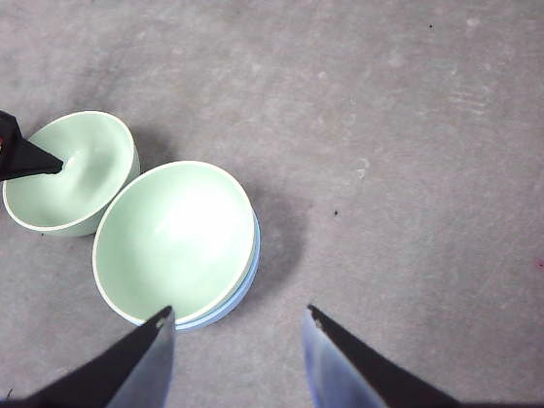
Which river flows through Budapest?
The Danube
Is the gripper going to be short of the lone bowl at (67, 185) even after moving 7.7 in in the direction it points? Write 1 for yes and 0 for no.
1
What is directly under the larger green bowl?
A blue bowl-like item
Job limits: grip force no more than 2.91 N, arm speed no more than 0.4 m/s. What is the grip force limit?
The grip force limit is 2.91 N.
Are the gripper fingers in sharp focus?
No, they look blurry
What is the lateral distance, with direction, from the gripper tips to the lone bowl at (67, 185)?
Left by 7.1 in.
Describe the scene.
Two pale green bowls sit close together on the left side of a mottled grey surface, one of them resting in something blue. A black, pointed object reaches in from the left edge over one bowl. Gripper fingers show at the bottom, and the right side of the surface is mostly empty.
